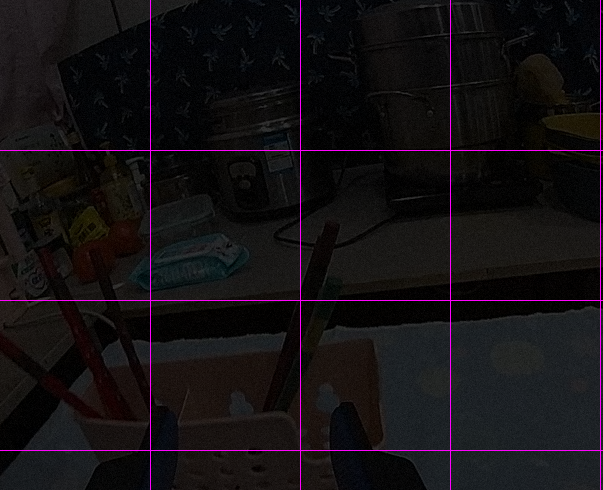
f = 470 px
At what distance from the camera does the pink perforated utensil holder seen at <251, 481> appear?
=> Approximately 250 millimetres
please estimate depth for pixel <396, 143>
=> Approximately 810 millimetres
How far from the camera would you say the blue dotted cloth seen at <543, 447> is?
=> Approximately 333 millimetres
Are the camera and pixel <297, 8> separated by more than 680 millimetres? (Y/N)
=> Y
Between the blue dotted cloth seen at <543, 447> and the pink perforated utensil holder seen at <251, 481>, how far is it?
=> Approximately 248 millimetres
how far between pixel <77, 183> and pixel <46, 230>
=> Approximately 216 millimetres
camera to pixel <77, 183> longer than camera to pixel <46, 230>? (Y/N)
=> Y
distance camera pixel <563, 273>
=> Approximately 691 millimetres
